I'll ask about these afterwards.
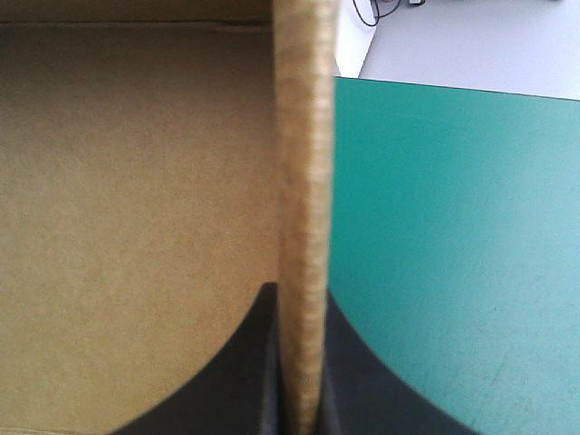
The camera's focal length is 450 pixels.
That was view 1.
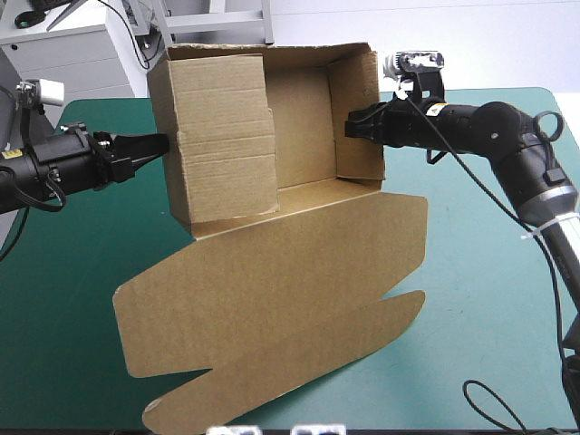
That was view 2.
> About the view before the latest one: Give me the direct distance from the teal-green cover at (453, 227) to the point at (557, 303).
It comes to 10.7 cm.
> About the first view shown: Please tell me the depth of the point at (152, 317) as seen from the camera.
I'd say 18.7 cm.
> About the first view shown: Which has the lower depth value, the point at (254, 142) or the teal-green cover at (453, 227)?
The nearer one is the point at (254, 142).
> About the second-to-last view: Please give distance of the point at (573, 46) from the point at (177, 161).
Around 165.7 cm, point to point.
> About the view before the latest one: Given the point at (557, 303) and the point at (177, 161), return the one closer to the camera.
It's the point at (177, 161).
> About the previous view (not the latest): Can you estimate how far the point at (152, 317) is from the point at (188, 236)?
About 3.9 cm apart.
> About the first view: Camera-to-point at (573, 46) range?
Roughly 144.8 cm from the viewpoint.
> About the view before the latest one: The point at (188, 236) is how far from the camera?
I'd say 18.0 cm.
